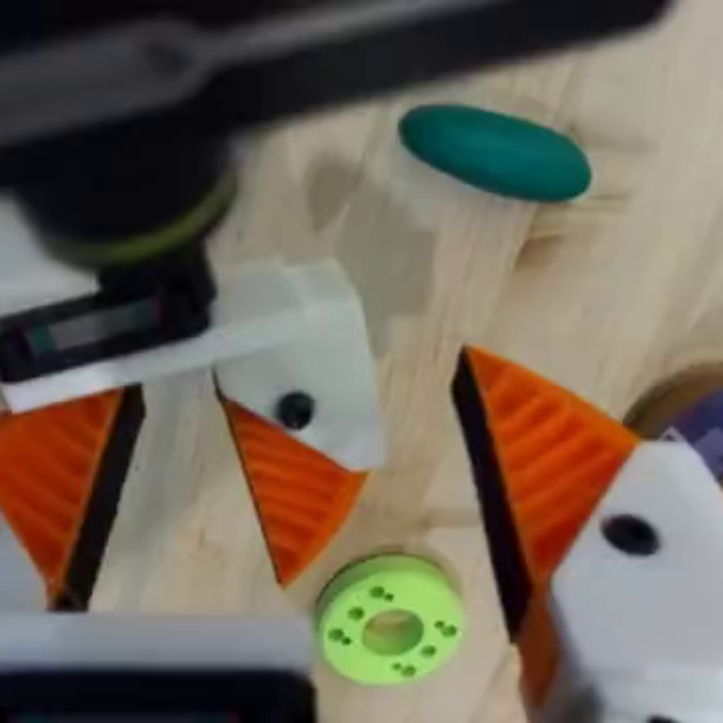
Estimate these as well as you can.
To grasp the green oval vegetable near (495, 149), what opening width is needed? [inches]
Close to 1.3 inches.
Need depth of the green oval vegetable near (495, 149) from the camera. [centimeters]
Close to 31.6 centimeters.
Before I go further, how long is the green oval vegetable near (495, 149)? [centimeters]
around 8.8 centimeters
